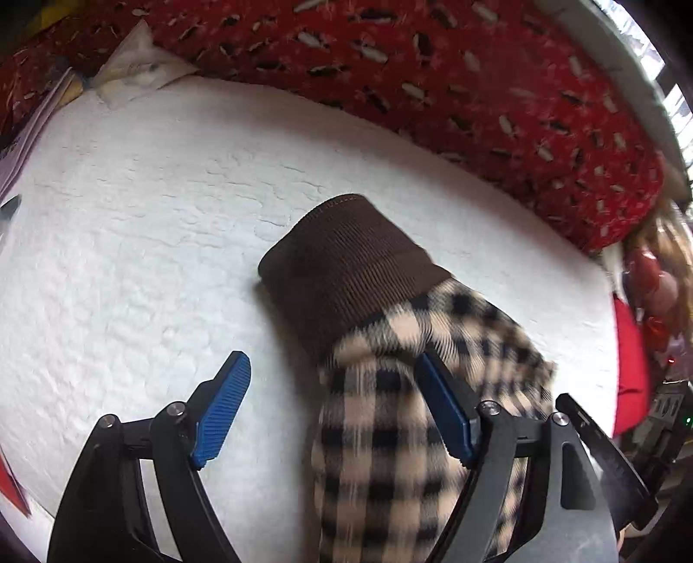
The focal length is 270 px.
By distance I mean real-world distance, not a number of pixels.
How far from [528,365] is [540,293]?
14.9 cm

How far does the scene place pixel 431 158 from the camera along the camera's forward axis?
0.965 ft

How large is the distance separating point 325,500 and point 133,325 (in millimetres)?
170

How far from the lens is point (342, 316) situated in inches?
5.34

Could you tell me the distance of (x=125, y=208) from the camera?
17.3 cm

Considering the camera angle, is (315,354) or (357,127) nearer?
(315,354)

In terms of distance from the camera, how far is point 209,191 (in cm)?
19.7

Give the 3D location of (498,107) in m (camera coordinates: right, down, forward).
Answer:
(0.219, -0.244, 0.252)

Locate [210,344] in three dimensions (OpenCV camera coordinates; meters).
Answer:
(-0.084, 0.038, 0.160)

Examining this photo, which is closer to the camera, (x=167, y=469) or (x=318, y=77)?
(x=167, y=469)

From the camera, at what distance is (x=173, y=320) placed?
158 millimetres

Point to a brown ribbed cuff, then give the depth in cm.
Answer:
(347, 264), 14.2 cm

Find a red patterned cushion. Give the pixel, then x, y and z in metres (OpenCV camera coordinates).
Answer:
(433,78), at (0.123, -0.266, 0.247)

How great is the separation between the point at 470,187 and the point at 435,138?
0.341 ft

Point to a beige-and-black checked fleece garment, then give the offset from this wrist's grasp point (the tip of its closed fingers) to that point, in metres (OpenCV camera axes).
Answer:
(390, 425), offset (0.025, 0.029, -0.020)

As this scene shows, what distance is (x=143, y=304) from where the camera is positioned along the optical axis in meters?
0.155

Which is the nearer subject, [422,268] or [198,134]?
[422,268]

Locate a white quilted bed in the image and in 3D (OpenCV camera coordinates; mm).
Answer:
[152,208], at (-158, -67, 180)

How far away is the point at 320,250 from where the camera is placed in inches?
5.85

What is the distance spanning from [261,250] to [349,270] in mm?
82

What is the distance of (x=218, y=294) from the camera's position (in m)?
0.172
